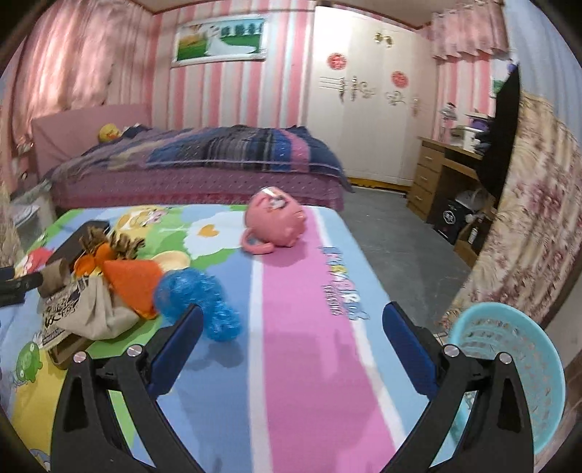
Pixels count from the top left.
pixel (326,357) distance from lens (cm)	18.3
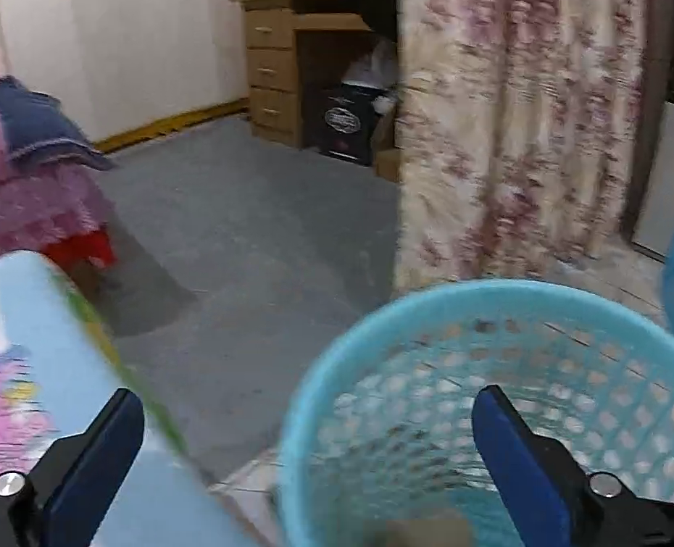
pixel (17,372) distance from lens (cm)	23.1
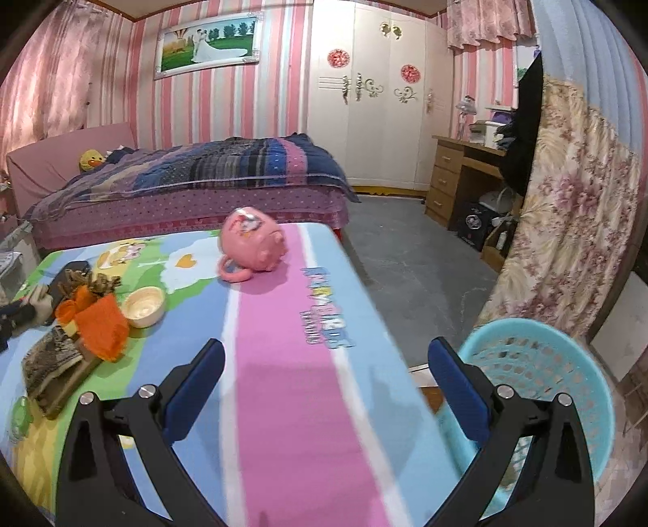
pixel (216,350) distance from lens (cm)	9.9
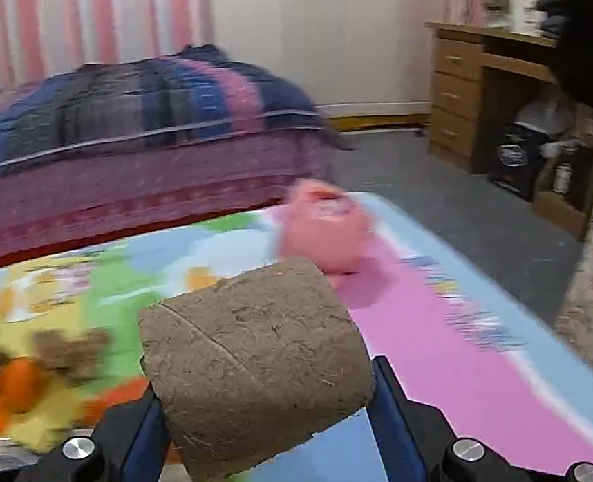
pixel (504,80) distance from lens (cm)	179.0
